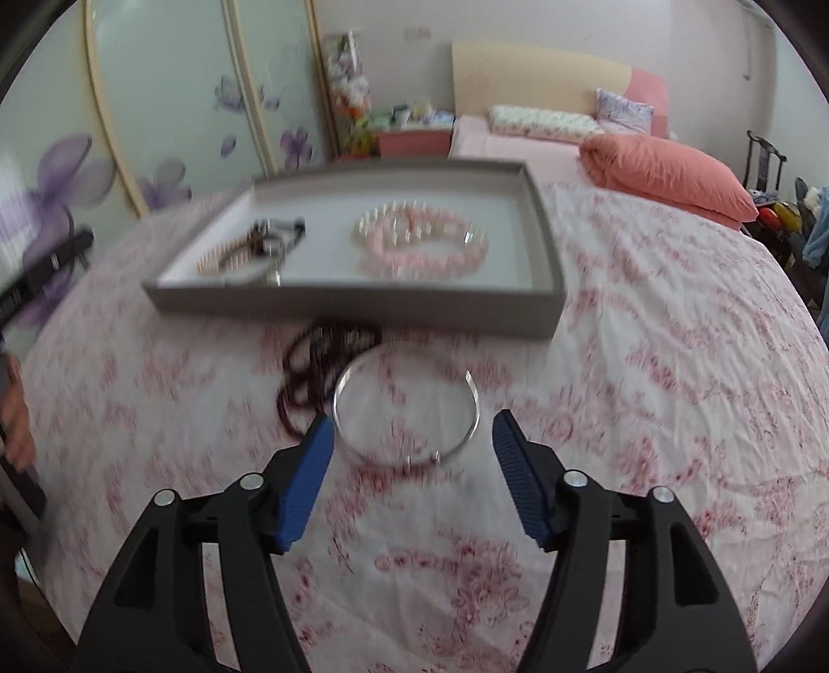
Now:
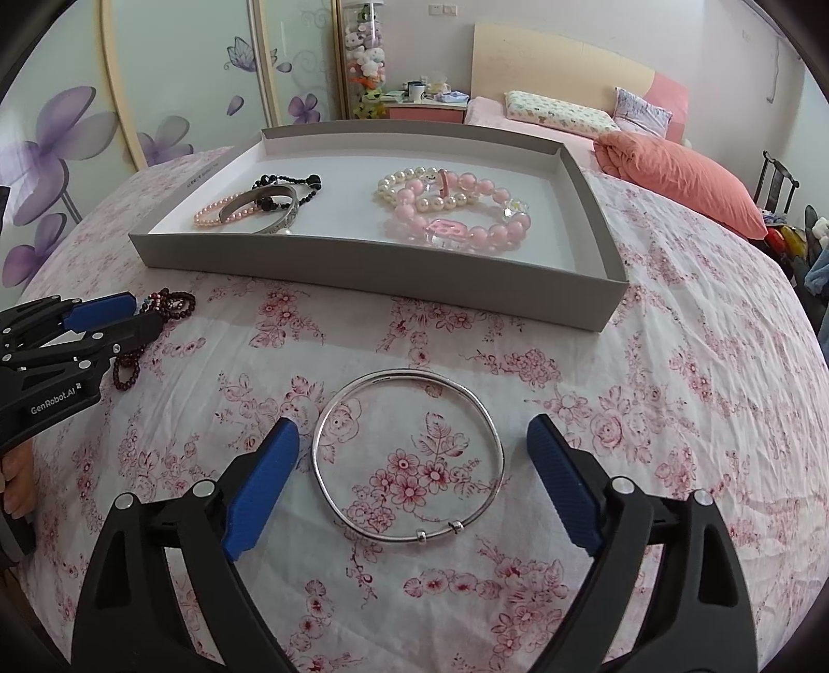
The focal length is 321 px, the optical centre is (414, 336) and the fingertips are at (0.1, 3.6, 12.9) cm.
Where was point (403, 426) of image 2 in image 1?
[374, 430]
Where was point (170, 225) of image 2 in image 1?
[176, 273]
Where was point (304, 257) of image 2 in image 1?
[293, 297]
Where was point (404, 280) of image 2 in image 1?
[375, 310]
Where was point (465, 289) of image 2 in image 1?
[426, 313]
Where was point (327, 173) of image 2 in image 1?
[311, 216]
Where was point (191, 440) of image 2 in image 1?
[207, 455]
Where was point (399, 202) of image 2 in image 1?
[371, 240]
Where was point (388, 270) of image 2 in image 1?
[357, 304]
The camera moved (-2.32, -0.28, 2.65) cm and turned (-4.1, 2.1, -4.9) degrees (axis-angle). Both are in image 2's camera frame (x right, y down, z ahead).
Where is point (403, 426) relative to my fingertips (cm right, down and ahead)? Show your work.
In image 1: (374, 430)
Lens distortion: small
Corrected for the turn = (374, 430) rotated by (4.1, -2.1, 4.9) degrees = (356, 402)
Parallax in x = 356 − 403 = -47 px
Pixels from centre = 356 − 414 = -58 px
Depth = (focal length × move right − pixels from centre × move ahead) ÷ parallax = (321 × (-2.32) − (-58) × 2.65) ÷ (-47) = (-744.72 − (-153.7)) ÷ (-47) = -591.02 ÷ (-47) = 12.6 cm
Right of the camera = (x − centre x) × depth ÷ focal length = (403 − 414) × 12.6 ÷ 321 = -0.4 cm
Down from the camera = (y − centre y) × depth ÷ focal length = (426 − 336) × 12.6 ÷ 321 = 3.5 cm
From the fingertips = (right, down, depth) − fingertips = (-0.4, 3.5, 12.6) − (0.1, 3.6, 12.9) = (-0.5, -0.1, -0.3) cm
If I closed now, would that point be between the fingertips? yes
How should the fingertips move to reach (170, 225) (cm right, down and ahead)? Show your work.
In image 1: (176, 273)
Lens distortion: too large to triangulate
Depth by eye ≈ 20.1 cm
Right of the camera ≈ -20.7 cm
Down from the camera ≈ -9.4 cm
From the fingertips = (right, down, depth) − fingertips = (-20.7, -9.4, 20.1) − (0.1, 3.6, 12.9) = (-20.8, -13.0, 7.2) cm
If I closed now, would that point be between the fingertips? no
